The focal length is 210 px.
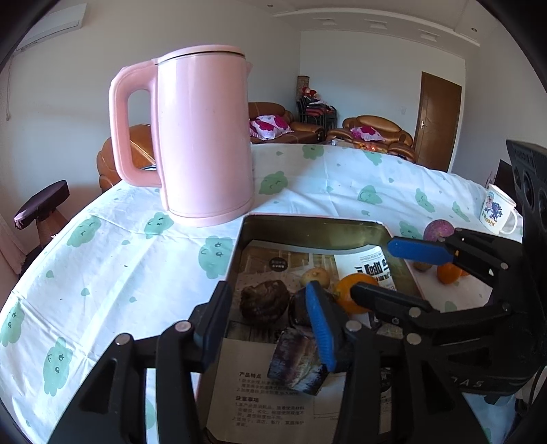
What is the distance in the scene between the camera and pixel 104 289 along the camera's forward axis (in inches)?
6.65

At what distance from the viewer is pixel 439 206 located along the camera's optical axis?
1.112 ft

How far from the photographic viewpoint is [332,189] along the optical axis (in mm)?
355

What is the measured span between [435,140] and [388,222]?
4.32 meters

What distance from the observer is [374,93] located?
2984 mm

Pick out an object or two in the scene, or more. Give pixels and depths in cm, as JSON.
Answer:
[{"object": "cut dark chunk", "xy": [297, 359], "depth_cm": 10.0}]

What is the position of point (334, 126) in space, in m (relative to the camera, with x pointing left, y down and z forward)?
(-1.341, -2.168, 3.674)

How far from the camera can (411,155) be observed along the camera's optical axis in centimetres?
255.1

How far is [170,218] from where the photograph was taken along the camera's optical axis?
0.28 meters

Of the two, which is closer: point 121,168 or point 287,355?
point 287,355

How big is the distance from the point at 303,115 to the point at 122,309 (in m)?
4.21

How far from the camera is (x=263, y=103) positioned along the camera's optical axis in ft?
9.38

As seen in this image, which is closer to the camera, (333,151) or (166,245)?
(166,245)

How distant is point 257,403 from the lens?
0.340 feet

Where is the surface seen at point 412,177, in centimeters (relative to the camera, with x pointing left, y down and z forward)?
(-31.6, -12.4, 36.4)

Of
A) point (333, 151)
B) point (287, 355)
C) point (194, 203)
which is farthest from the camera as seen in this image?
point (333, 151)

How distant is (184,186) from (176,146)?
53 mm

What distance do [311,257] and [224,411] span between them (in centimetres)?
17.1
